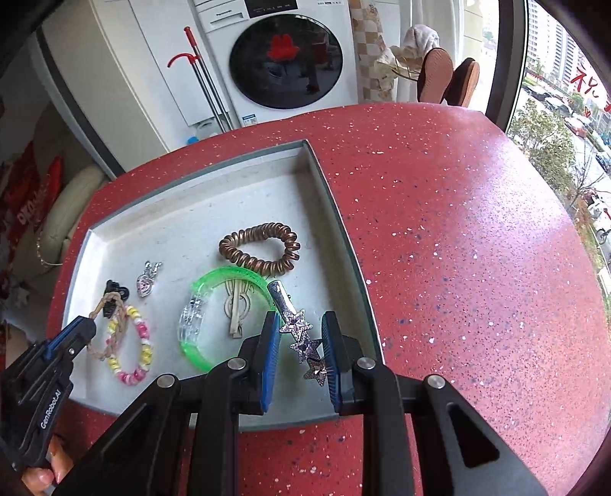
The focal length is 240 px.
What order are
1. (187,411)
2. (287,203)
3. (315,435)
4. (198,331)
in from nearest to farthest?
(187,411), (315,435), (198,331), (287,203)

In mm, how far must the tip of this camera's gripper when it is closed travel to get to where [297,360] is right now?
26

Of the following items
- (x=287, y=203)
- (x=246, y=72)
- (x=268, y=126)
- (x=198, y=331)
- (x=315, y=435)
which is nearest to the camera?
(x=315, y=435)

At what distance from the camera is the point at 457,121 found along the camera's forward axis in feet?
0.780

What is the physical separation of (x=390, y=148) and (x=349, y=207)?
10.2cm

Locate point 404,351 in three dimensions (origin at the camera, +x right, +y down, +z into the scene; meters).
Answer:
(0.067, 0.058, 0.130)

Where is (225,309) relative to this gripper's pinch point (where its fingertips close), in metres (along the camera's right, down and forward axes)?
(-0.053, -0.002, 0.030)

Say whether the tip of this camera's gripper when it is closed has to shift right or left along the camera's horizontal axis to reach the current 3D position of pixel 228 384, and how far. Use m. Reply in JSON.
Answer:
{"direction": "left", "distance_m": 0.023}

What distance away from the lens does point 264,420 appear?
0.120 metres

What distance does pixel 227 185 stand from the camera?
0.719ft

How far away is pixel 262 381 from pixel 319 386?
0.239 ft

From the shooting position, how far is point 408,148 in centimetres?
22.0

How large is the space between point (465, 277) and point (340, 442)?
143 mm

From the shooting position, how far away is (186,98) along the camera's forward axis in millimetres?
840

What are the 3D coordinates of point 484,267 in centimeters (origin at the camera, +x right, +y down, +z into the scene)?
(14.6, 0.5, 14.2)

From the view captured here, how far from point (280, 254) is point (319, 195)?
0.199 feet

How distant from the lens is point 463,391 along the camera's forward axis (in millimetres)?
106

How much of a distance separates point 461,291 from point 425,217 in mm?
69

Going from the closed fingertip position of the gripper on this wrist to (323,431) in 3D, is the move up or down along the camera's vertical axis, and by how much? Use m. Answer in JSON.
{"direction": "down", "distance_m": 0.067}

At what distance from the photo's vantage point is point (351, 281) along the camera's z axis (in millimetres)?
138

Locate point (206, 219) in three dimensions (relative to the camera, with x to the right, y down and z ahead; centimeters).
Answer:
(-8.9, -3.9, 21.2)

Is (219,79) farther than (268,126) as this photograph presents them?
Yes

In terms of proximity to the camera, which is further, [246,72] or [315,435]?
[246,72]

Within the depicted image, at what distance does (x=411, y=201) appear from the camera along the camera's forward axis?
0.184 metres

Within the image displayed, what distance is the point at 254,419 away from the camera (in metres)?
0.121

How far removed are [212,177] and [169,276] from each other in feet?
0.338

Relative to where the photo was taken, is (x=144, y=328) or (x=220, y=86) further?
(x=220, y=86)
